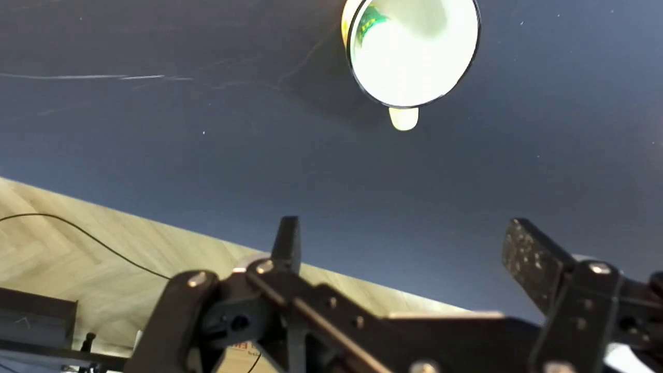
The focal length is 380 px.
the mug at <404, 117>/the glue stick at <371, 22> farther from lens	the mug
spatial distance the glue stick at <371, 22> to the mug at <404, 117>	8 centimetres
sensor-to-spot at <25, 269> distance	138 centimetres
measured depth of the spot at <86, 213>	127 centimetres
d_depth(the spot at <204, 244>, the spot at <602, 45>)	103 centimetres
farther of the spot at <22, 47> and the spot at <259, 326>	the spot at <22, 47>
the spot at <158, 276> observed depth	146 centimetres
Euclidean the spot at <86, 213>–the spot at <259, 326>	141 centimetres
